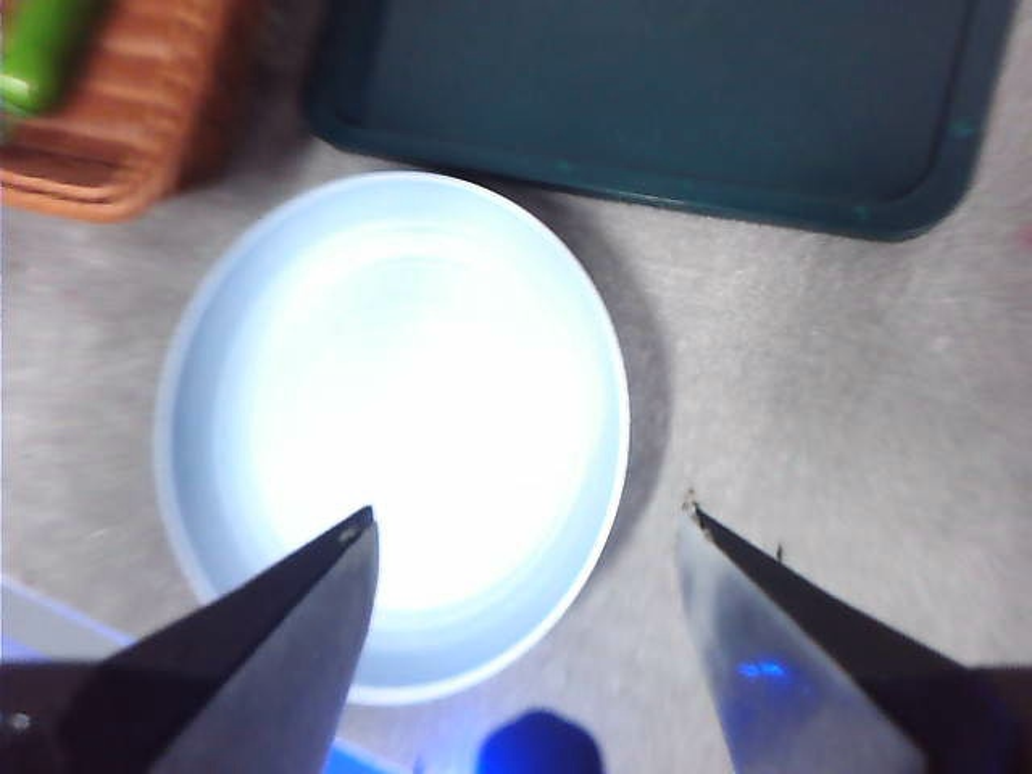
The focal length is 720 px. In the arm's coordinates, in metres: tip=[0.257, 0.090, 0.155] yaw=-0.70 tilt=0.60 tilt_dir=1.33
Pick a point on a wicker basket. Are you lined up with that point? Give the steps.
Wicker basket: at (149, 60)
Going straight down, the gripper lands at: (639, 515)
Error right in the picture ≈ -0.230 m
Error up in the picture ≈ 0.213 m
Picture right, in the arm's axes = (cos(yaw), sin(yaw)) = (cos(-0.70), sin(-0.70)) = (0.765, -0.644)
Picture up, in the arm's axes = (-sin(yaw), cos(yaw)) = (0.644, 0.765)
Move = error right × picture right + error up × picture up = -0.230 × (0.765, -0.644) + 0.213 × (0.644, 0.765) = (-0.039, 0.311) m
New position = tip + move = (0.257, 0.090) + (-0.039, 0.311) = (0.218, 0.401) m
Length of the move = √((-0.039)² + 0.311²) = 0.313 m
Lined up (within 0.02 m)? 0.313 ≥ 0.02, so no
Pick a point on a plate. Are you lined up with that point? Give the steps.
Plate: at (399, 347)
Going straight down, the gripper lands at: (639, 515)
Error right in the picture ≈ -0.101 m
Error up in the picture ≈ 0.068 m
Picture right, in the arm's axes = (cos(yaw), sin(yaw)) = (cos(-0.70), sin(-0.70)) = (0.765, -0.644)
Picture up, in the arm's axes = (-sin(yaw), cos(yaw)) = (0.644, 0.765)
Move = error right × picture right + error up × picture up = -0.101 × (0.765, -0.644) + 0.068 × (0.644, 0.765) = (-0.033, 0.117) m
New position = tip + move = (0.257, 0.090) + (-0.033, 0.117) = (0.224, 0.207) m
Length of the move = √((-0.033)² + 0.117²) = 0.122 m
Lined up (within 0.02 m)? 0.122 ≥ 0.02, so no
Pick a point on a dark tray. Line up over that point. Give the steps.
Dark tray: at (829, 116)
Going straight down, the gripper lands at: (639, 515)
Error right in the picture ≈ 0.071 m
Error up in the picture ≈ 0.141 m
Picture right, in the arm's axes = (cos(yaw), sin(yaw)) = (cos(-0.70), sin(-0.70)) = (0.765, -0.644)
Picture up, in the arm's axes = (-sin(yaw), cos(yaw)) = (0.644, 0.765)
Move = error right × picture right + error up × picture up = 0.071 × (0.765, -0.644) + 0.141 × (0.644, 0.765) = (0.145, 0.062) m
New position = tip + move = (0.257, 0.090) + (0.145, 0.062) = (0.402, 0.152) m
Length of the move = √(0.145² + 0.062²) = 0.158 m
Lined up before the move (within 0.02 m)? 0.158 ≥ 0.02, so no
